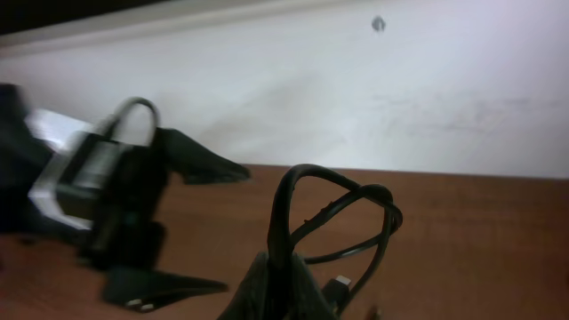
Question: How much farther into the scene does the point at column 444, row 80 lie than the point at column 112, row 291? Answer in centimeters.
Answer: It's 24.0 cm deeper.

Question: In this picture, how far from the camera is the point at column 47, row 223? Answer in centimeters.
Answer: Somewhere near 21.7 cm.

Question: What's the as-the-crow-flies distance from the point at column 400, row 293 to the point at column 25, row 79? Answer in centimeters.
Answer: Just about 93.6 cm.

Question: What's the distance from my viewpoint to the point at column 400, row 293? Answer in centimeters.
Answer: Depth: 47.5 cm.

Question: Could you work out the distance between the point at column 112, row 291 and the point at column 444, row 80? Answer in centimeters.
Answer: It's about 46.9 cm.

